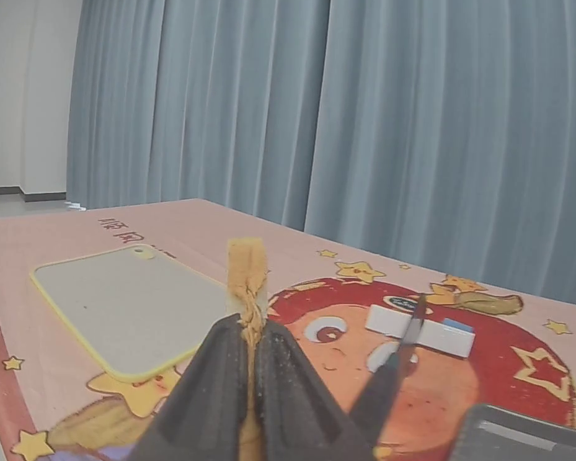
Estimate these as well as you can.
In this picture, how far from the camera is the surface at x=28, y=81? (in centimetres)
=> 239.0 cm
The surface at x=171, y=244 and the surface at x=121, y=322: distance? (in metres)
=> 0.243 m
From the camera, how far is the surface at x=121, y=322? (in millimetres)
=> 308 mm
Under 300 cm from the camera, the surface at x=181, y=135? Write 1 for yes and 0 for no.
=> 1
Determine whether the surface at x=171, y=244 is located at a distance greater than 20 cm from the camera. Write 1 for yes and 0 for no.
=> 1
